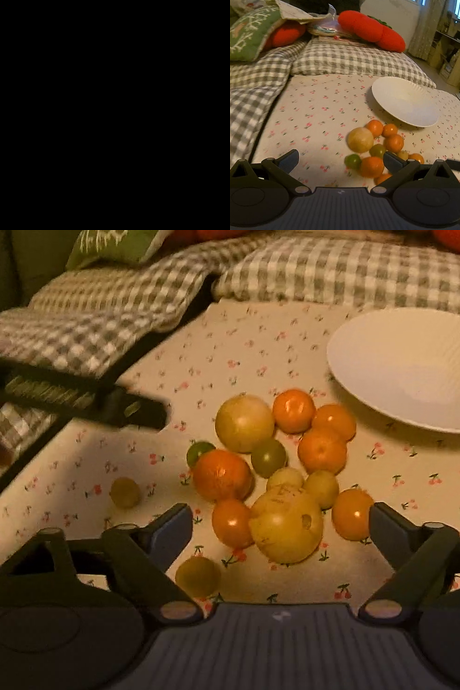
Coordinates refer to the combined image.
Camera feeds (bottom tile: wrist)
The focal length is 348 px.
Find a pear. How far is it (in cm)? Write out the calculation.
Position in the image: (287, 526)
Opposite edges: (260, 496), (313, 552)
Size in pixels = √((313 - 260)² + (552 - 496)²) = 77 px
Actual size ≈ 5.0 cm
Depth = focal length · actual size / size in pixels = 348 · 5.0 / 77 = 22.6 cm
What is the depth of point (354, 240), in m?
0.511
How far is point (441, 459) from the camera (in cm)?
27.4
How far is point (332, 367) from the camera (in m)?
0.314
